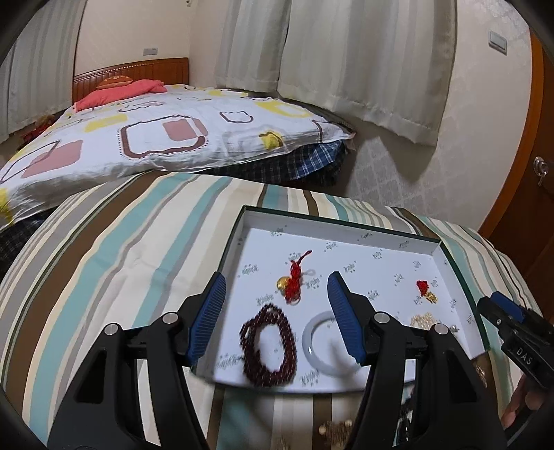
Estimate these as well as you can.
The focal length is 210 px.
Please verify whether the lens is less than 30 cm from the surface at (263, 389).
yes

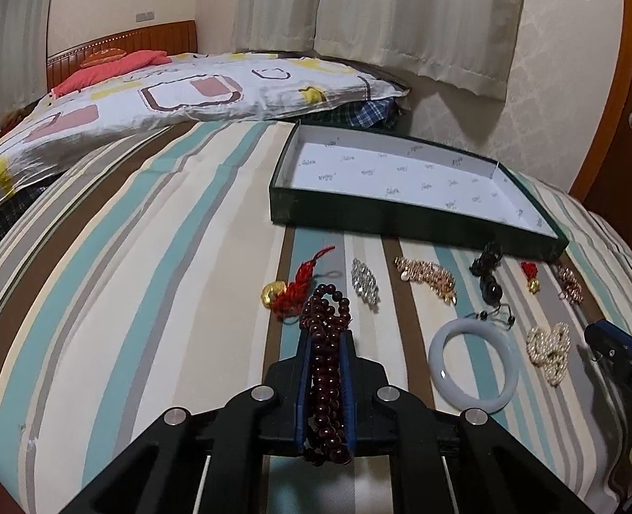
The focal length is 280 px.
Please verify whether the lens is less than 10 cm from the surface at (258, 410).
yes

